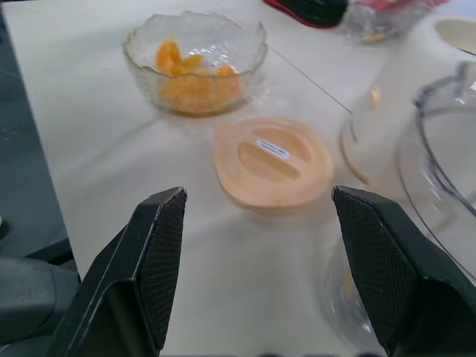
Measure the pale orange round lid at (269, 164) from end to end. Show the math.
Real size ≈ 12.4 cm
Edges: (215, 164), (332, 164)
Apparent size = 332 − 215 = 117 px
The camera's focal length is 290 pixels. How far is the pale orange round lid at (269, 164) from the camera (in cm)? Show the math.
Distance from the camera = focal length × real size ÷ apparent size = 290 × 12.4 ÷ 117 = 30.7 cm
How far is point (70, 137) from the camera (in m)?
0.327
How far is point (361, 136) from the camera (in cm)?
31.5
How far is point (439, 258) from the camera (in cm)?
6.0
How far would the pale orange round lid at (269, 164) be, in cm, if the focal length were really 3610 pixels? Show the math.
Distance from the camera = focal length × real size ÷ apparent size = 3610 × 12.4 ÷ 117 = 382.6 cm
